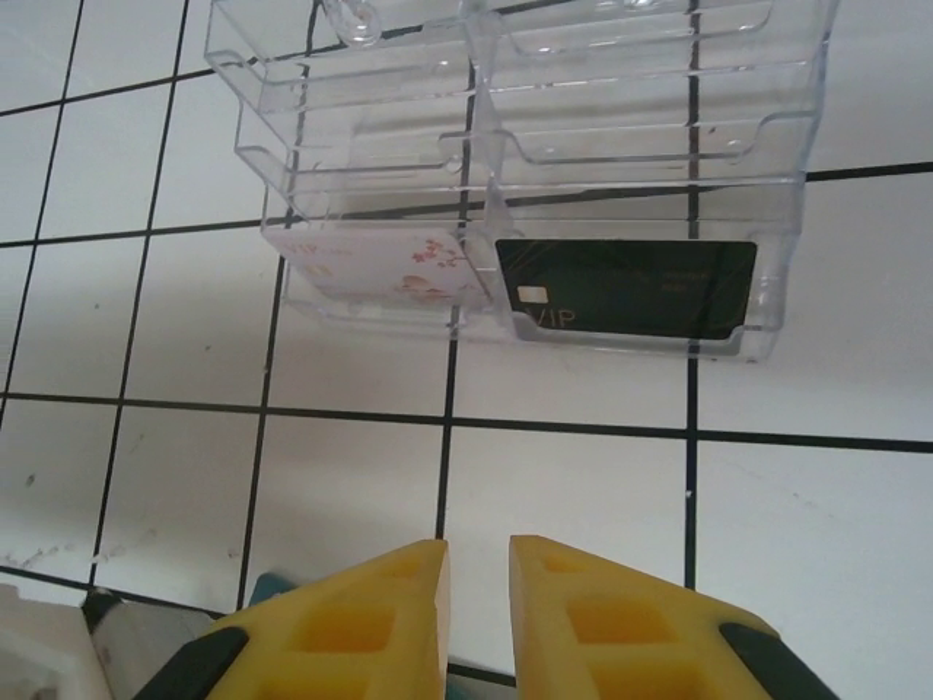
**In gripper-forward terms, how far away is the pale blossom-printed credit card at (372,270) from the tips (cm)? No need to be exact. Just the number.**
17

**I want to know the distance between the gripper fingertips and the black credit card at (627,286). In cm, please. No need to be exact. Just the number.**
14

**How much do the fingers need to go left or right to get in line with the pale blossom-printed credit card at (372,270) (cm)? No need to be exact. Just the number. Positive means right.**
-4

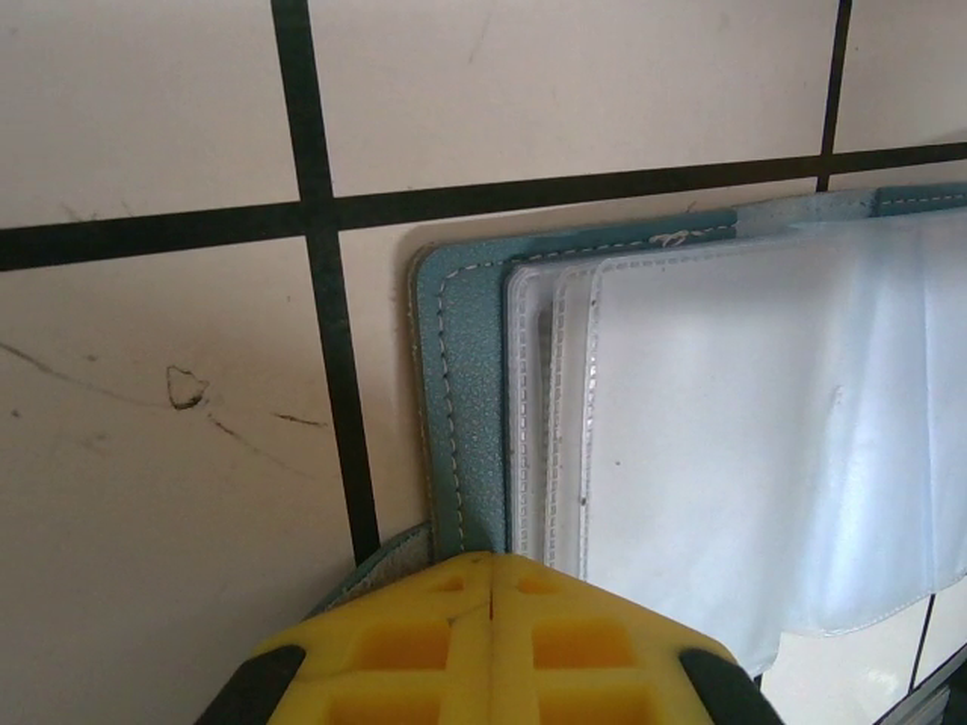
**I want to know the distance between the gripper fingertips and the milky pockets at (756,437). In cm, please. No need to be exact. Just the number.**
6

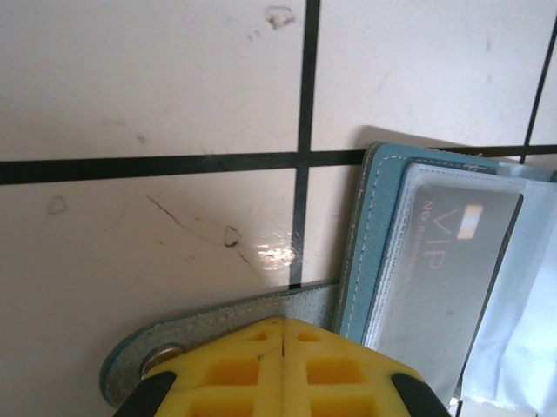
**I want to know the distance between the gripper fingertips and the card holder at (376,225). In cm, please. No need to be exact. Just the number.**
4

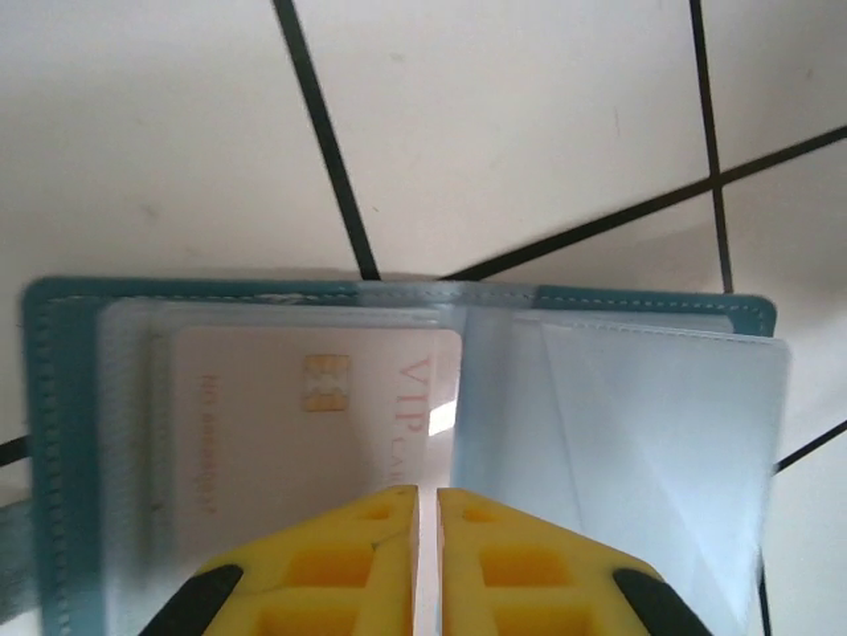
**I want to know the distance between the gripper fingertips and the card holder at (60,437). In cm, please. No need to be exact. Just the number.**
7

